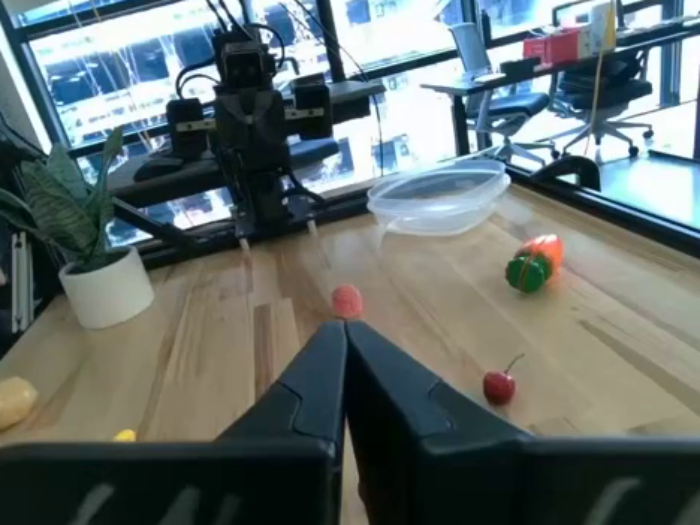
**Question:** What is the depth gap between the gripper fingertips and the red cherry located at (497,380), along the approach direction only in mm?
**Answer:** Still 189 millimeters.

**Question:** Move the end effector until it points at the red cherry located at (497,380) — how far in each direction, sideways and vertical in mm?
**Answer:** 126 millimeters right and 140 millimeters down, roughly.

